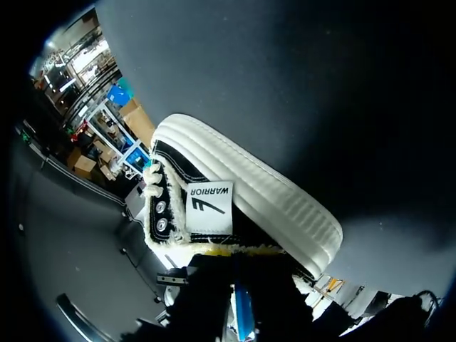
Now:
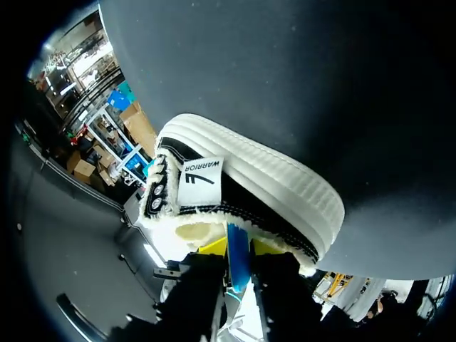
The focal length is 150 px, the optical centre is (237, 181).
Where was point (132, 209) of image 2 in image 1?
[134, 203]
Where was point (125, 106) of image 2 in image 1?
[124, 101]
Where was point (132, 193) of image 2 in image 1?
[133, 187]
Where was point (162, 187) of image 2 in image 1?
[164, 203]
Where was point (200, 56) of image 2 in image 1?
[203, 62]
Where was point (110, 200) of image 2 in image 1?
[111, 194]
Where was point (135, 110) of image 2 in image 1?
[134, 106]
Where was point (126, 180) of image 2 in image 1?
[127, 174]
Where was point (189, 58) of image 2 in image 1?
[190, 63]
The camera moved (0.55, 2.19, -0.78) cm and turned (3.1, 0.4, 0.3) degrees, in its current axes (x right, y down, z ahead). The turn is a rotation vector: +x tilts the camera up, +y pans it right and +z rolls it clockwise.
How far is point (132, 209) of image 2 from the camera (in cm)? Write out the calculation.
Match in image 1: (134, 203)
Lens distortion: too large to triangulate
Depth: about 307.6 cm
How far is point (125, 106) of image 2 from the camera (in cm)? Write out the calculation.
Match in image 1: (124, 101)
Lens distortion: too large to triangulate
Depth: about 87.4 cm
